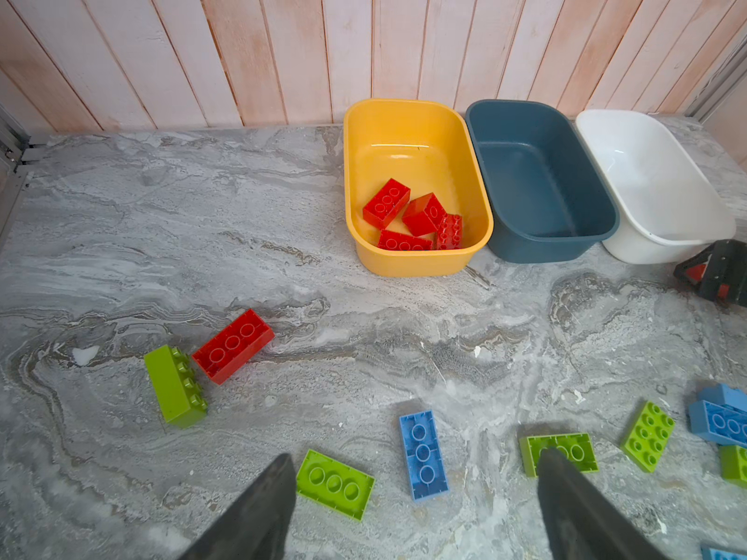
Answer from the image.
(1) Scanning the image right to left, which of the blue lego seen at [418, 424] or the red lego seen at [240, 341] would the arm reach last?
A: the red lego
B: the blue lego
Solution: A: the red lego
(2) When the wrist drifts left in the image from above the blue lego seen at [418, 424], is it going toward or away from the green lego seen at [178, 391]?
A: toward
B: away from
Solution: A: toward
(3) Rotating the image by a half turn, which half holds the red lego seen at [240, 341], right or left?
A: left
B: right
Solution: B: right
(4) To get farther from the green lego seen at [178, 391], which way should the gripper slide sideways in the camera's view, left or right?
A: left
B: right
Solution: B: right
